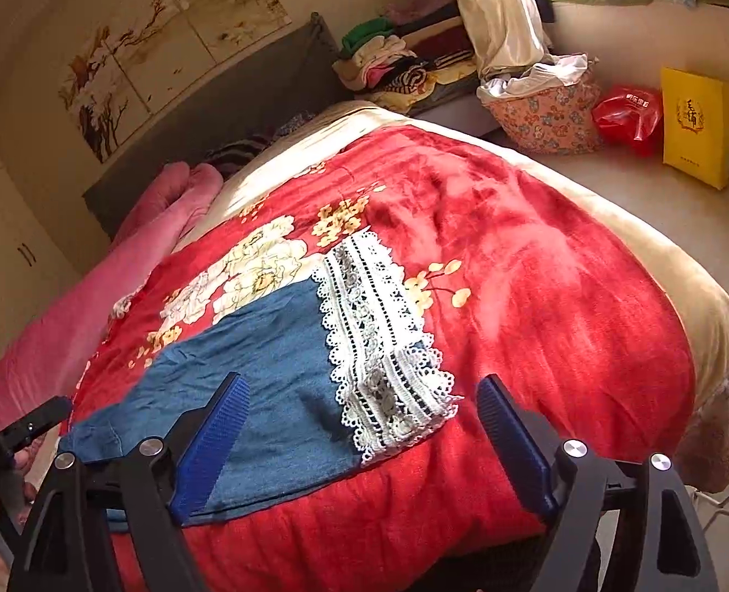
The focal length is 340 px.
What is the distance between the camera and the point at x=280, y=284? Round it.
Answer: About 39 cm.
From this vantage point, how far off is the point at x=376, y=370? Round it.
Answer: About 20 cm.
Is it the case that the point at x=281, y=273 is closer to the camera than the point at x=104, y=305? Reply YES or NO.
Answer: YES.
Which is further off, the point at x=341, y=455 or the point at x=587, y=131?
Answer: The point at x=587, y=131.
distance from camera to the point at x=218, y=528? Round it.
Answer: About 19 cm.
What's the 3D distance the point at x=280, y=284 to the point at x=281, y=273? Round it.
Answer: About 2 cm.
